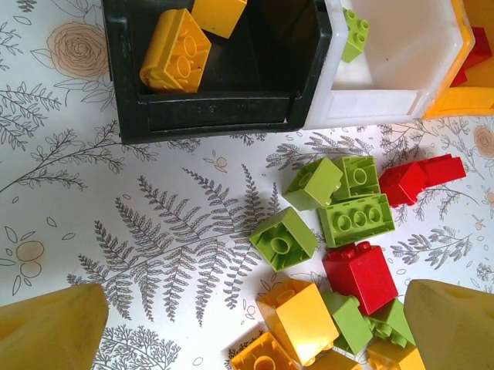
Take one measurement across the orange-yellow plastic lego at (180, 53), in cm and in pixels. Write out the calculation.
Physical span ≈ 3.7 cm
Endpoints: (150, 43), (205, 62)
Span in the image = √((205 - 150)² + (62 - 43)²) = 58 px
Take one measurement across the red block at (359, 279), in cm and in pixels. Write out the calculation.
Physical span ≈ 4.3 cm
Endpoints: (333, 289), (388, 268)
Span in the image = √((388 - 333)² + (289 - 268)²) = 59 px
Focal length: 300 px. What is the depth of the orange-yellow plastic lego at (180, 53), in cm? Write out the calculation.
Depth = focal length × physical span / span in the image = 300 × 3.7 / 58 = 19.1 cm
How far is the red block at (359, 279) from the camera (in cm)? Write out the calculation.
Depth = focal length × physical span / span in the image = 300 × 4.3 / 59 = 21.9 cm
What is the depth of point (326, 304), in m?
0.21
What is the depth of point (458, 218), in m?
0.30
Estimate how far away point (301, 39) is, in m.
0.18
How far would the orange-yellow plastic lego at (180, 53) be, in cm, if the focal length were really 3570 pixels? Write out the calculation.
Depth = focal length × physical span / span in the image = 3570 × 3.7 / 58 = 227.7 cm
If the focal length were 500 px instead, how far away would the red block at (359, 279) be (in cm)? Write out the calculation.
Depth = focal length × physical span / span in the image = 500 × 4.3 / 59 = 36.4 cm
